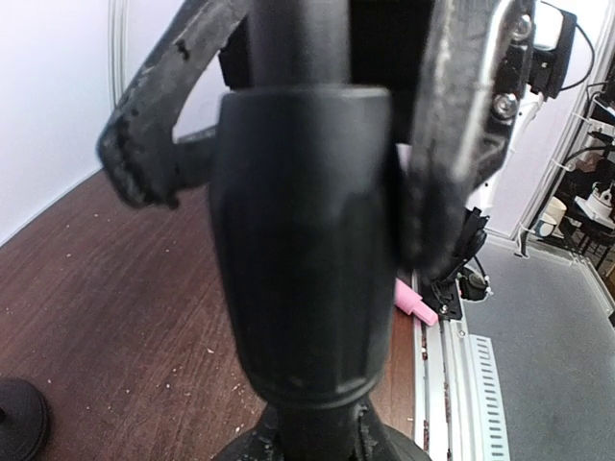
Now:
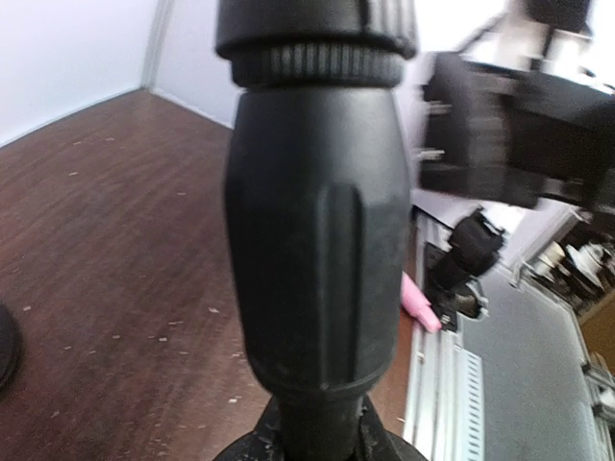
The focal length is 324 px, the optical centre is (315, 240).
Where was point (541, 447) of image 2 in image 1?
[575, 414]
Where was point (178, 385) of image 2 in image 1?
[186, 424]
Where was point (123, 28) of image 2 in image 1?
[84, 109]
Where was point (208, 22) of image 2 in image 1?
hidden
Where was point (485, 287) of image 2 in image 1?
[486, 265]
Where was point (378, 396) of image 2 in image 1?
[379, 397]
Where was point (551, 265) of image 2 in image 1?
[554, 223]
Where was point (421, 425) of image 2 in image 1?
[432, 421]
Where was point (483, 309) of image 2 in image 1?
[488, 288]
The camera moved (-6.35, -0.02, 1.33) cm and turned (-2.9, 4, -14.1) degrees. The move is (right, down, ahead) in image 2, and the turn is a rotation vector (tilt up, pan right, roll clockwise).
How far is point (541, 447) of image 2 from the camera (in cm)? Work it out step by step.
Match in image 1: (575, 414)
Lens distortion: too large to triangulate
Estimated depth ≈ 34.6 cm
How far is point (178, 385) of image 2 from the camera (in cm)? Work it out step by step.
Match in image 1: (186, 424)
Lens distortion: too large to triangulate
Estimated depth ≈ 25.9 cm
